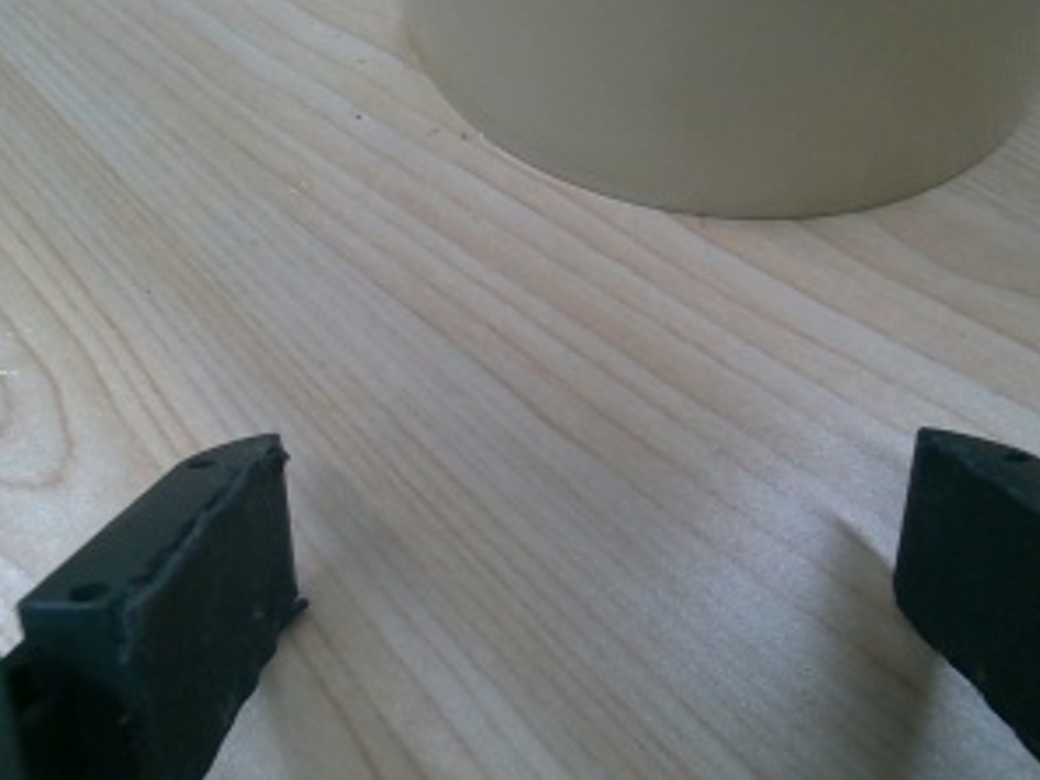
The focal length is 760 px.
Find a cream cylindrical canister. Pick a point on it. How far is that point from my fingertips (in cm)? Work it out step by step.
Where the fingertips would meet: pixel (587, 460), depth ≈ 11.2 cm
Cream cylindrical canister: pixel (733, 82), depth ≈ 11.2 cm
Forward = object depth - fingertip depth = 11.2 - 11.2 = 0.0 cm
Right of the fingertips ≈ 2.2 cm
Down from the fingertips ≈ -5.6 cm
Distance = √(forward² + right² + down²) = √(0.0² + 2.2² + (-5.6)²) = 6.0 cm
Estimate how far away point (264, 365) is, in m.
0.12
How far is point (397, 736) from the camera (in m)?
0.09
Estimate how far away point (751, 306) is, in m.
0.12
